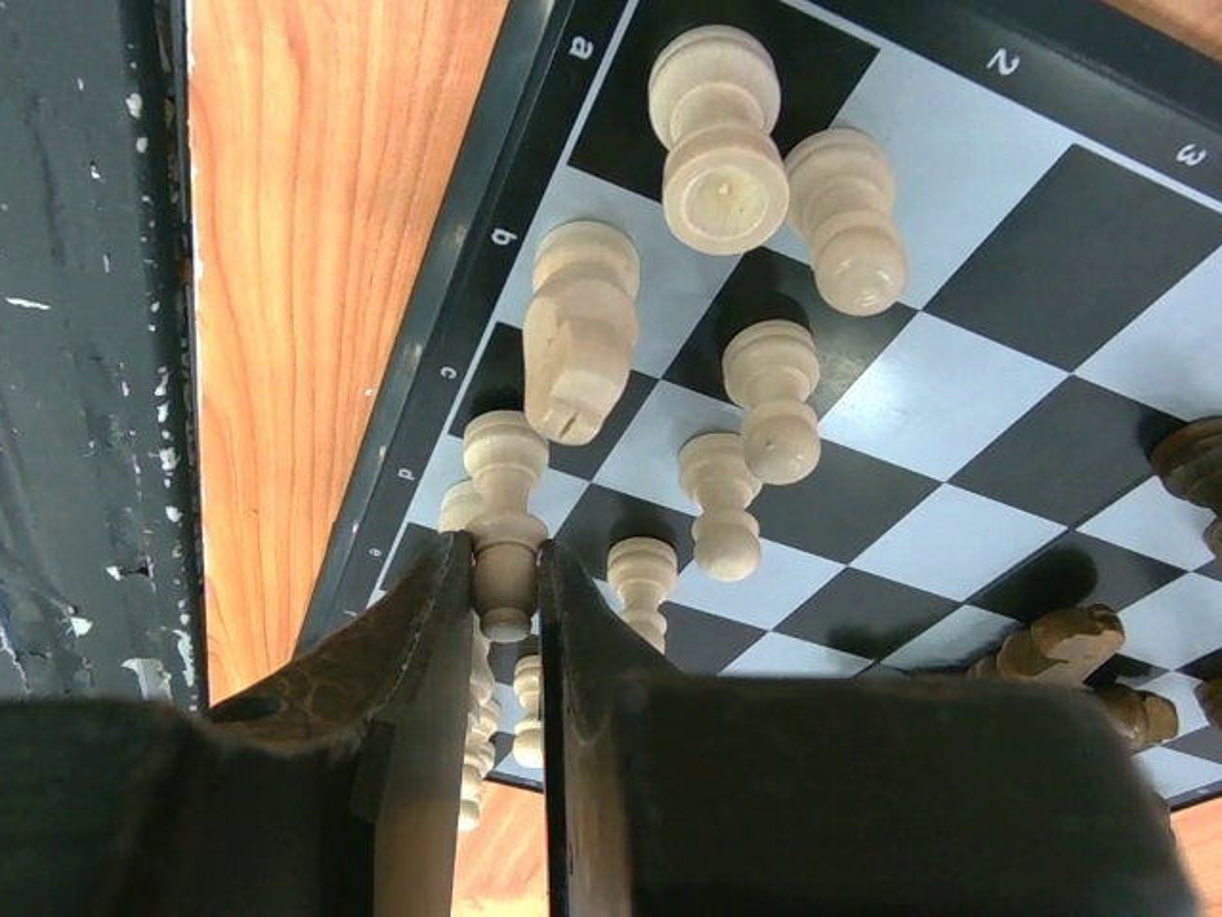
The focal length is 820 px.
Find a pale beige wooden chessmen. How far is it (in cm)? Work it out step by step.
Location: (583, 306)
Opposite edges: (523, 330), (636, 334)
Size in the image = √((636 − 523)² + (334 − 330)²) = 113 px
Actual size ≈ 1.6 cm
Depth = focal length × actual size / size in the image = 820 × 1.6 / 113 = 11.6 cm
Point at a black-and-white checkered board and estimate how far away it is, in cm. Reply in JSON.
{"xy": [1116, 310], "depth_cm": 13.1}
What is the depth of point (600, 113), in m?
0.116
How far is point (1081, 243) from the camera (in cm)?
12.3
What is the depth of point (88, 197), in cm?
15.3
